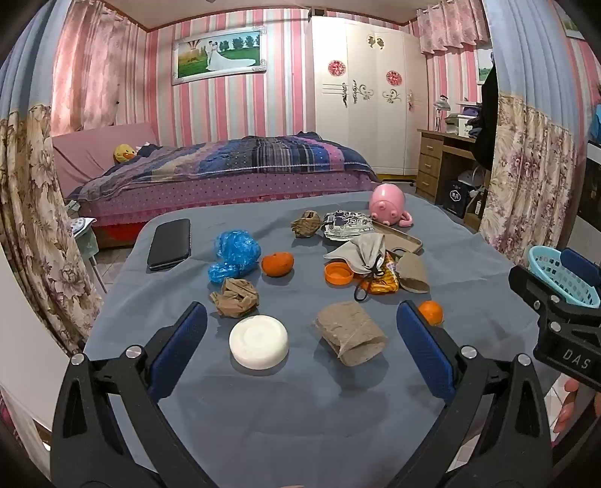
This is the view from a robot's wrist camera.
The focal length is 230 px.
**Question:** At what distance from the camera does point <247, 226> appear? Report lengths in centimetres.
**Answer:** Around 43.7 cm.

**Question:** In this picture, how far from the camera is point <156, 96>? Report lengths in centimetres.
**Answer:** Close to 236.8 cm.

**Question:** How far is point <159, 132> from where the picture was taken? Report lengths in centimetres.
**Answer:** 263.9 cm, roughly.

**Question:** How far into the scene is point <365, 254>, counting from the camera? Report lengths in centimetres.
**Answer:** 31.9 cm or so.

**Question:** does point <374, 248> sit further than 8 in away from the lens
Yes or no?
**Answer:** yes

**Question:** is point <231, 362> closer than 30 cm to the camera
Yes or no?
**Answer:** yes

